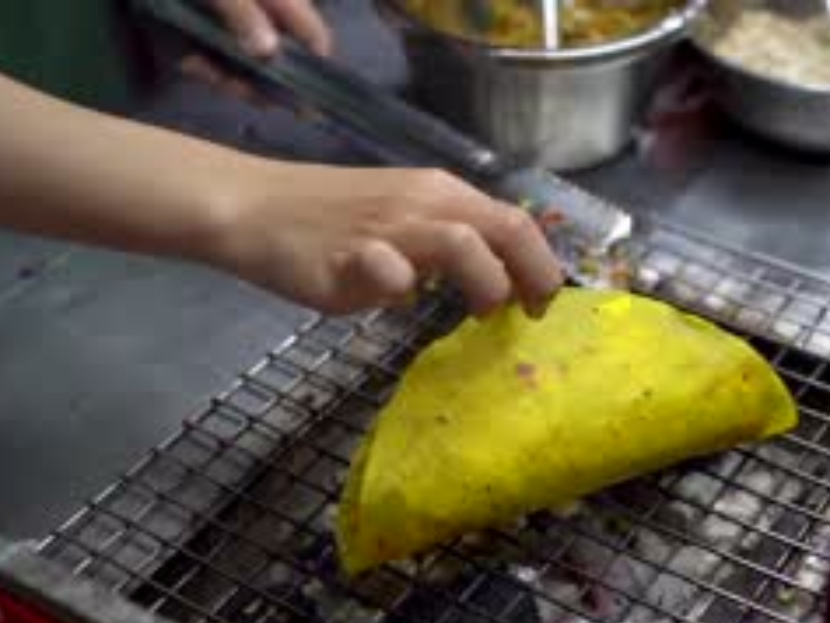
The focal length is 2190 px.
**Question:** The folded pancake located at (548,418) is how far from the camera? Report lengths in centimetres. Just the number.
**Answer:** 90.3

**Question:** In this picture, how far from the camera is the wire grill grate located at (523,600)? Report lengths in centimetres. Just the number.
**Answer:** 89.1

